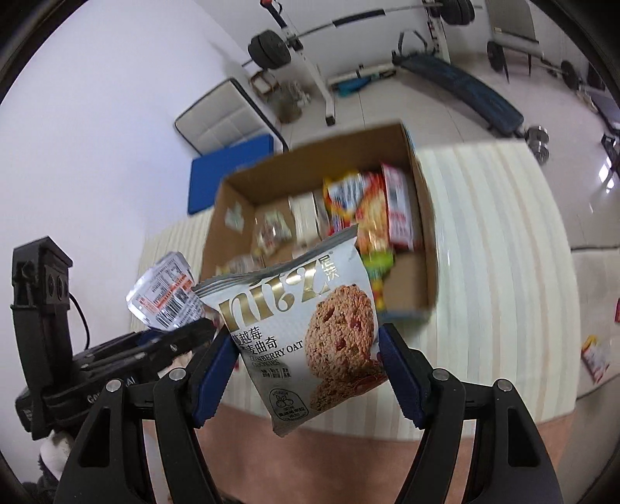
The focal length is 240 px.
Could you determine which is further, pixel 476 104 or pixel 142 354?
pixel 476 104

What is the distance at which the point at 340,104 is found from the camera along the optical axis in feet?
4.431

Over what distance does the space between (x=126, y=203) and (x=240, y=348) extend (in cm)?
78.5

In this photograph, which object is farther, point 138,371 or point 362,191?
point 362,191

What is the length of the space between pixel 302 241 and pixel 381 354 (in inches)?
12.42

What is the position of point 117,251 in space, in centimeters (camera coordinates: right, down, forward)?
(-60.6, -1.6, 56.7)

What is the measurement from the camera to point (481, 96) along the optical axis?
78.8 centimetres

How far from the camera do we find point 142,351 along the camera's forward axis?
15.1 cm

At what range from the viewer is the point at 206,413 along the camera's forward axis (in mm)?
63

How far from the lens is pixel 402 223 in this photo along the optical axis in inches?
12.93

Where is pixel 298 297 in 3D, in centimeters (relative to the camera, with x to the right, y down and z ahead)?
(-0.6, 1.8, 10.7)

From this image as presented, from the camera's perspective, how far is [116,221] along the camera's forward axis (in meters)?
0.567

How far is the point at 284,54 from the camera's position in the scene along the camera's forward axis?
3.089 ft

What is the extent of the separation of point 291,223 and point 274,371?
1.135ft

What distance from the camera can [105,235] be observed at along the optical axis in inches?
20.82

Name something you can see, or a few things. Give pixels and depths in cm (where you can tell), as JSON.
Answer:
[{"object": "cookie pack", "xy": [306, 330], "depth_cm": 10.5}, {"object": "box", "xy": [425, 216]}]

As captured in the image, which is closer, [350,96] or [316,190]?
[316,190]

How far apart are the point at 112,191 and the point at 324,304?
2.651 feet
